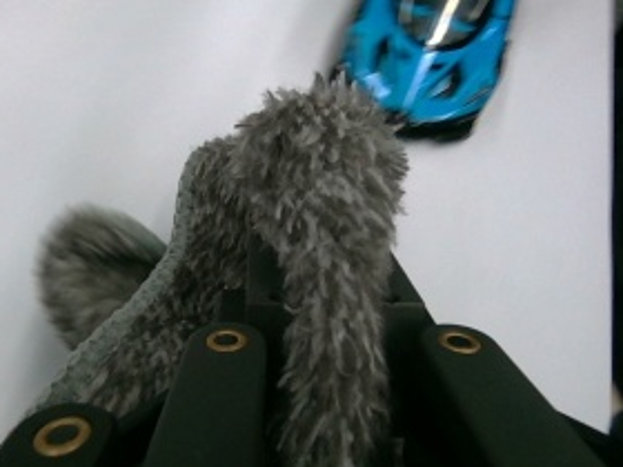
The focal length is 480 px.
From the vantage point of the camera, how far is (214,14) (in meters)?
0.221

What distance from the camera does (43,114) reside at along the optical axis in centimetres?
19.0

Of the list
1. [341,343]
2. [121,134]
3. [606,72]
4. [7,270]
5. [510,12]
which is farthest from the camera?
[606,72]

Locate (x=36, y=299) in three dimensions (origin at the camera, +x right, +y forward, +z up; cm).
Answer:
(-10.0, 16.6, -2.4)

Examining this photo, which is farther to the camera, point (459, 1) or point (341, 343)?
point (459, 1)

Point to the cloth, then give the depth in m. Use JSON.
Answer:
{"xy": [310, 174], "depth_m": 0.077}

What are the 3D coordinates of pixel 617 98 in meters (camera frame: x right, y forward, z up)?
(0.222, 0.371, 0.099)

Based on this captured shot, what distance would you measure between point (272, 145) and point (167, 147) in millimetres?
127

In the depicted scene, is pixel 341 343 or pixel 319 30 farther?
pixel 319 30

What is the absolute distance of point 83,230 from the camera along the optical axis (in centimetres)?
12.1

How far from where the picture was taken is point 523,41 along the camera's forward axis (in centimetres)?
24.6

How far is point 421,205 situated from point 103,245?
5.19 inches

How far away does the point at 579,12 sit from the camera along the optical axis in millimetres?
259

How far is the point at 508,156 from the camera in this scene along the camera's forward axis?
22.2 centimetres

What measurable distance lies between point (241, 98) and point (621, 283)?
0.778ft

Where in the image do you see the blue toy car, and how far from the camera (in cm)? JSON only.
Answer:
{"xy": [432, 32], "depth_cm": 20.8}

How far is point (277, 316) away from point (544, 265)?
0.536 ft

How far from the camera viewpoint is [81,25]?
20.7cm

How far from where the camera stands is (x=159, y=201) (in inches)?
7.36
